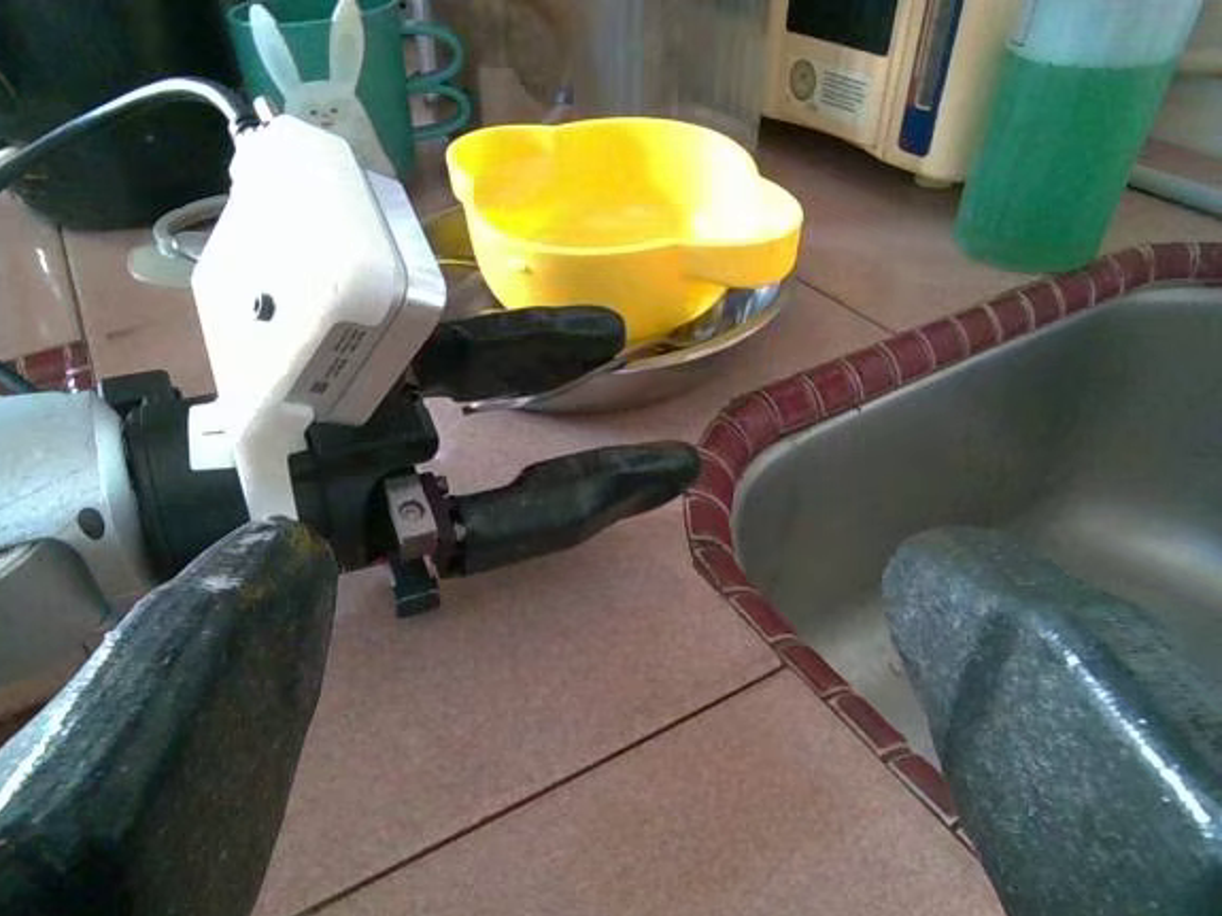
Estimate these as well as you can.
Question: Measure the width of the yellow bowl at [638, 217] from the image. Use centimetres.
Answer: My estimate is 11.4cm.

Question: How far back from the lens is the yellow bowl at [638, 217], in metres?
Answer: The camera is 0.348m from the yellow bowl at [638, 217].

